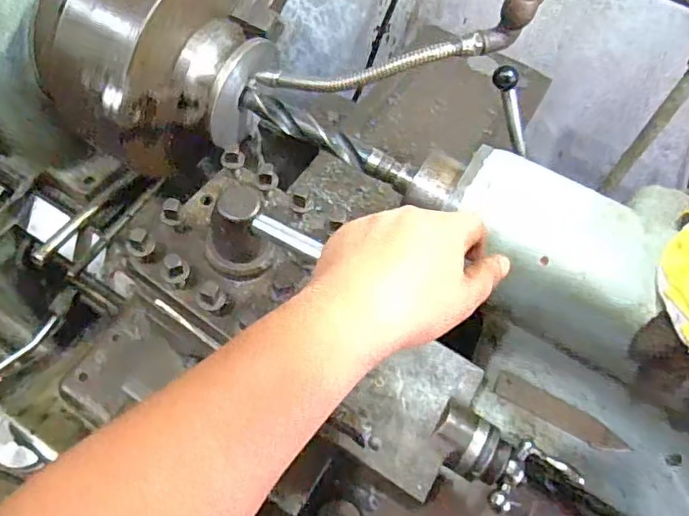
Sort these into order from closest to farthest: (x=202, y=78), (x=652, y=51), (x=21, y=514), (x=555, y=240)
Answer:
(x=21, y=514), (x=555, y=240), (x=202, y=78), (x=652, y=51)

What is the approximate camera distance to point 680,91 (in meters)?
0.639

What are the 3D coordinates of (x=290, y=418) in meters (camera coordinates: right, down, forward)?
(-0.030, 0.088, 0.322)

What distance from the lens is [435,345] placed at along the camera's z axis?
573mm

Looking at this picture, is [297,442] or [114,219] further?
[114,219]

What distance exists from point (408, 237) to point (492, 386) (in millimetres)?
327

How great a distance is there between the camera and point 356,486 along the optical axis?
61.0cm

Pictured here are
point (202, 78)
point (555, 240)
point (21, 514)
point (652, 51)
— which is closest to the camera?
point (21, 514)

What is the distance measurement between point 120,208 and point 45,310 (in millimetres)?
295

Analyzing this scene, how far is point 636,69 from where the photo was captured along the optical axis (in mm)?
1037

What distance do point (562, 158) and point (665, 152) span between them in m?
0.184

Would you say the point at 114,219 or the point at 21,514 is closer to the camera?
the point at 21,514

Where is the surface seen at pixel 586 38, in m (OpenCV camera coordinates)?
(0.426, -0.392, 1.039)

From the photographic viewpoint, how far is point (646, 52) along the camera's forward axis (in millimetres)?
1006

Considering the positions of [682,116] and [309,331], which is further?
[682,116]

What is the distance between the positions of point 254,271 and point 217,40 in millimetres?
269

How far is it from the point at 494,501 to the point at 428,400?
9.5cm

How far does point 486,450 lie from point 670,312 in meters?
0.187

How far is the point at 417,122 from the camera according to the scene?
79.2cm

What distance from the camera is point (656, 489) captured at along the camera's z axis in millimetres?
601

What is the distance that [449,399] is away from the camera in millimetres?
544

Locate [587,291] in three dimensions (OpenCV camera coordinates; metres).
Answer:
(0.199, 0.026, 0.498)

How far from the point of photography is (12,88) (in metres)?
0.603
